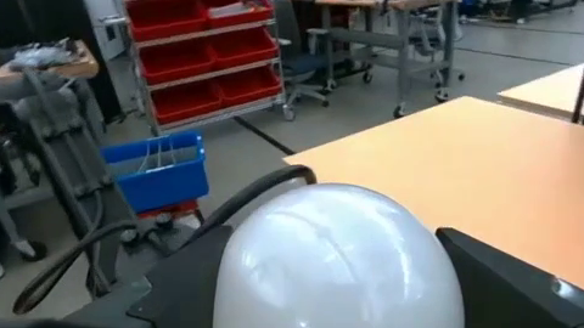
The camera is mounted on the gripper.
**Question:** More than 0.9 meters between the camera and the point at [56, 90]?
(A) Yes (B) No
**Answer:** (B)

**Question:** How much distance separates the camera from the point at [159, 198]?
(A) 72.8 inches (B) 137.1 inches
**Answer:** (A)

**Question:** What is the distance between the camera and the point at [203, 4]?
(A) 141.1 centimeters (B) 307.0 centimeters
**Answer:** (B)

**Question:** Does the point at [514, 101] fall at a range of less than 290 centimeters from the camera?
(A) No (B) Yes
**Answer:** (B)

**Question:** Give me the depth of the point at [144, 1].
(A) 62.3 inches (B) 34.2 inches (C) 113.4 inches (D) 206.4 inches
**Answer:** (C)

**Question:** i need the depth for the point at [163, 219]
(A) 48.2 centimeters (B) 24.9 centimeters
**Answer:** (B)

